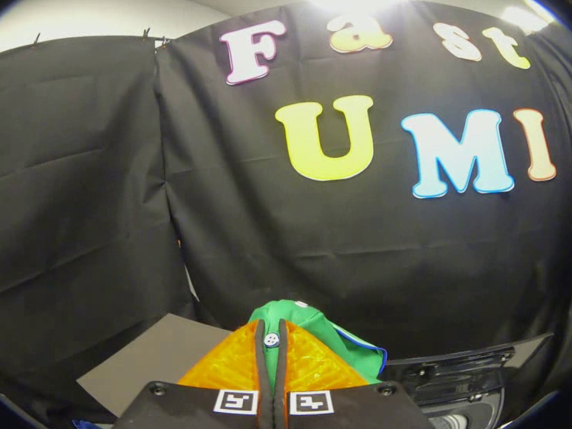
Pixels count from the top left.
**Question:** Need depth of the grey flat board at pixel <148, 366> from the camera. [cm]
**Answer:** Estimated at 33 cm.

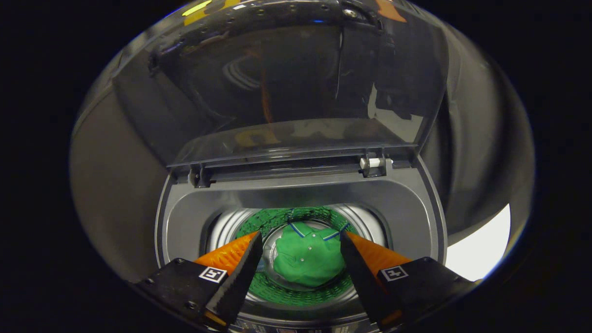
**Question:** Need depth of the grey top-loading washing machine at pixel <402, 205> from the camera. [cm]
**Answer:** Estimated at 16 cm.

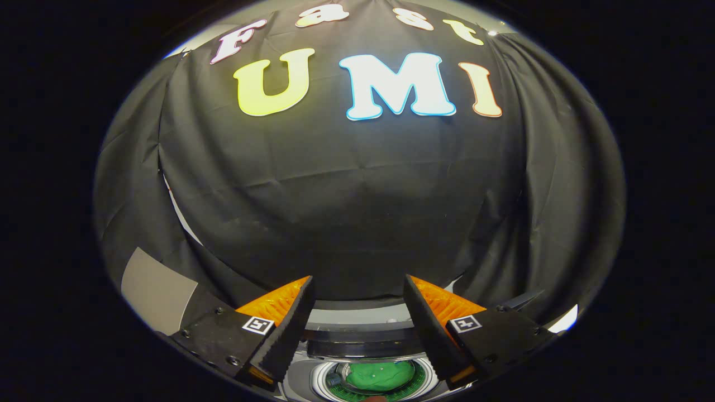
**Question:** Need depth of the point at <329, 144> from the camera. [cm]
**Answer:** Estimated at 56 cm.

